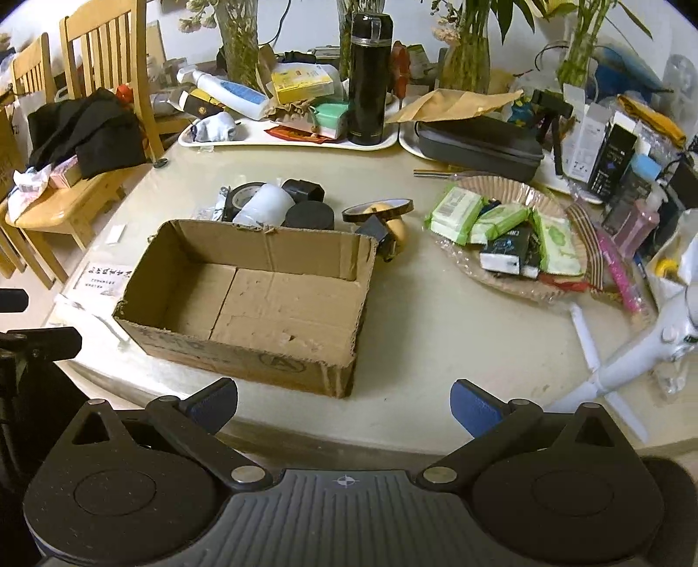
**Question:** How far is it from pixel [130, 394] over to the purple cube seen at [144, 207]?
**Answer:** I can't tell, because I don't see any purple cube.

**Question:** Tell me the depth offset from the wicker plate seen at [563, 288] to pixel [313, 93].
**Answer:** About 15.3 cm.

